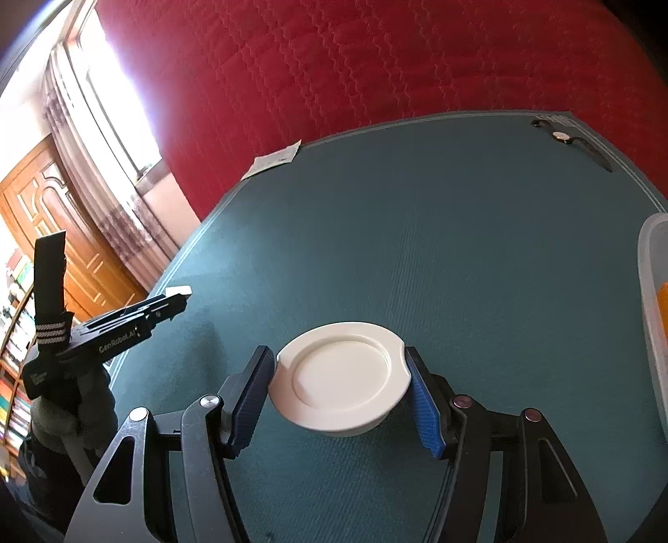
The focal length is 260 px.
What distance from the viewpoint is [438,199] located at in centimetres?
21.8

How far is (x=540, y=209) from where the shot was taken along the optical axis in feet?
0.523

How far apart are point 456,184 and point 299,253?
0.557 feet

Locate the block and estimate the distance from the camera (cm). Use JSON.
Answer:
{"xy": [178, 290], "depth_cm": 24.0}

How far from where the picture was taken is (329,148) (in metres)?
0.449

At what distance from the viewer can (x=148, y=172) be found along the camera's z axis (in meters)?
1.289

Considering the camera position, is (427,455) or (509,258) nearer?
(427,455)

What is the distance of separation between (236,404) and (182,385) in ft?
0.501

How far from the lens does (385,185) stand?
0.269m

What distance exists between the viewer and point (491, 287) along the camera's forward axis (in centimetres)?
13.8

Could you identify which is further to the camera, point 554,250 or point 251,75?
point 251,75

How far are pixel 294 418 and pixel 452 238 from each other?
16.3 centimetres

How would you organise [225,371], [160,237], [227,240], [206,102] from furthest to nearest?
[160,237]
[206,102]
[227,240]
[225,371]

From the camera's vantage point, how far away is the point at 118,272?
167.6 centimetres

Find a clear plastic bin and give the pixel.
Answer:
[654, 293]

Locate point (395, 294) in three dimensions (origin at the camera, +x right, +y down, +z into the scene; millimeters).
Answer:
(40, 8, 165)

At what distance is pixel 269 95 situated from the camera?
0.488 meters

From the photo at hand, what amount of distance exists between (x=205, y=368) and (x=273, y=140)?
596mm

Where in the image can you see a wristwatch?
[562, 137]

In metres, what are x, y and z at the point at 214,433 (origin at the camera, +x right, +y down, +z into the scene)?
(-0.037, 0.046, 0.063)

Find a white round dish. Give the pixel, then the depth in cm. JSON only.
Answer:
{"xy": [340, 376], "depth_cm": 10.3}
